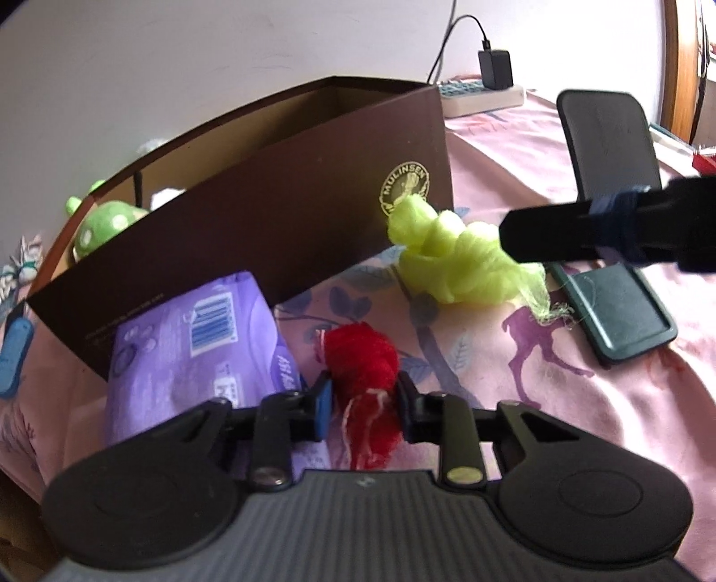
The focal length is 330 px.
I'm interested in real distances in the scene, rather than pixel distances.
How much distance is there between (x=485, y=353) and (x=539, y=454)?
118mm

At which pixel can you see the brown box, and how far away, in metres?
(269, 215), 0.183 metres

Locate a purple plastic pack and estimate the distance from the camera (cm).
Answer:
(193, 349), 13.8 cm

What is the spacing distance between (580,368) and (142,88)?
0.745 metres

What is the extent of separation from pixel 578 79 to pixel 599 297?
3.068 feet

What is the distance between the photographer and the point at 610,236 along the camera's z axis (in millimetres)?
66

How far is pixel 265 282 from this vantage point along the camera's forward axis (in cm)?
21.5

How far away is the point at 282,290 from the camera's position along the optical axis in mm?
229

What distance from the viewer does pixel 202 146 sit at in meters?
0.311

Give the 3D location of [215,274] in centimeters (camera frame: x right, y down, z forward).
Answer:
(-9.4, -1.4, 18.7)

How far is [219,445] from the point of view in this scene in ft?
0.237

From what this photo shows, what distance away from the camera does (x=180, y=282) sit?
0.178 metres

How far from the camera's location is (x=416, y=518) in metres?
0.049

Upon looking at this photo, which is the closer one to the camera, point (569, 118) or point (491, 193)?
point (569, 118)

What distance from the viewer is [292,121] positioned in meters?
0.345

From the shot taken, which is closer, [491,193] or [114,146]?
[491,193]

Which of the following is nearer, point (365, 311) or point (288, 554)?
point (288, 554)

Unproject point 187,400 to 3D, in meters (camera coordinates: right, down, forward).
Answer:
(-0.074, 0.042, 0.116)

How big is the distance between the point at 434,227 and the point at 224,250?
0.126 m
